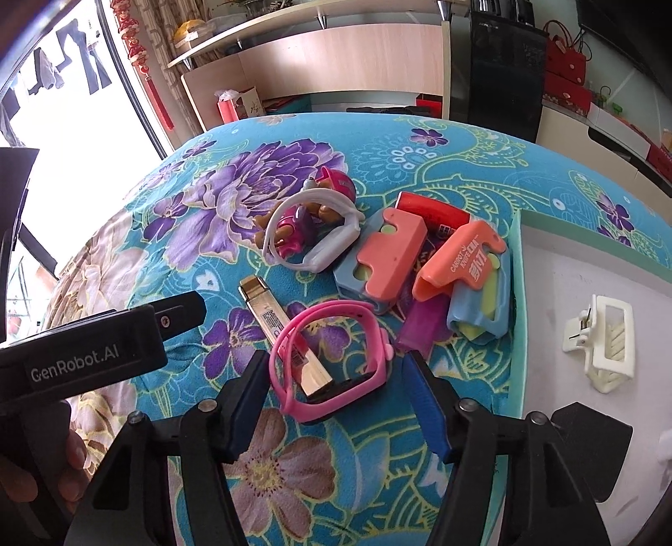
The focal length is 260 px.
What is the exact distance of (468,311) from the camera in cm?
11.5

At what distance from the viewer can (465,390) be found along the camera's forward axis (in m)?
0.11

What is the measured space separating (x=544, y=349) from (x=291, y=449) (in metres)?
0.15

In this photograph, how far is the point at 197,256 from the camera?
19.7 cm

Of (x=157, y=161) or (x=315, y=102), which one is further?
(x=315, y=102)

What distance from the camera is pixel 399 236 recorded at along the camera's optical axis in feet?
0.50

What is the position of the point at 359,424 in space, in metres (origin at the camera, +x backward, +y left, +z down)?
(-0.113, -0.012, 0.066)

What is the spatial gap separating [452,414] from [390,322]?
0.08 metres

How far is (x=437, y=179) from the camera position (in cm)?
20.1

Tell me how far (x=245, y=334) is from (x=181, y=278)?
0.09 meters

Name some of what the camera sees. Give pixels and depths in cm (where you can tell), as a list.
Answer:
- gold lighter [272,323]: 12.9 cm
- red lighter [433,209]: 15.9 cm
- toy dog [302,227]: 16.6 cm
- pink watch [332,362]: 13.4 cm
- white watch [336,248]: 14.9 cm
- white hair clip [605,344]

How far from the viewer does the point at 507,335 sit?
4.88 inches

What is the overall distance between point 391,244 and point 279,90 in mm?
1628

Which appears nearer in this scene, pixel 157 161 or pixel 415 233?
pixel 415 233

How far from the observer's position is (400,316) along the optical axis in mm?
144

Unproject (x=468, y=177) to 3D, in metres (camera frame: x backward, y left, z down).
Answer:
(-0.197, -0.122, -0.101)

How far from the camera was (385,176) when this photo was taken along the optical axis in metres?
0.21

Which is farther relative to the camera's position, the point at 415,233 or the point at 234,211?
the point at 234,211
